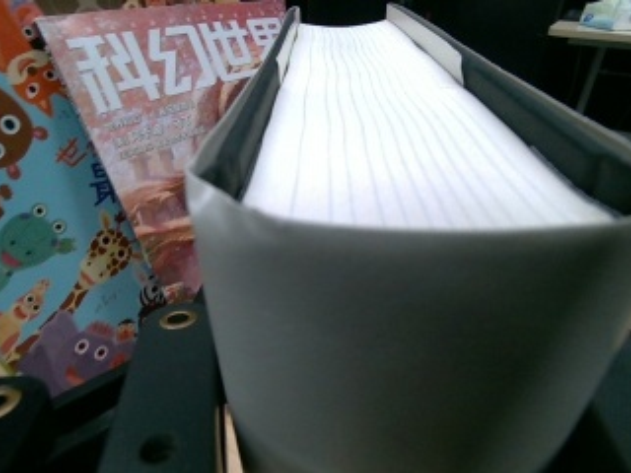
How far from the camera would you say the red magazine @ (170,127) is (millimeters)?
Looks like 267 millimeters.
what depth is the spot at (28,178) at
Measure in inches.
9.2 inches, roughly.
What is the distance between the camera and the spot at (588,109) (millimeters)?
1589 millimeters from the camera.
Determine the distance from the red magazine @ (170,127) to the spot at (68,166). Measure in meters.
The distance is about 0.063 meters.
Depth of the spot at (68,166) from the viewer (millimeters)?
Its depth is about 251 millimeters.
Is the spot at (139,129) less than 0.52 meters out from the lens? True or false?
True
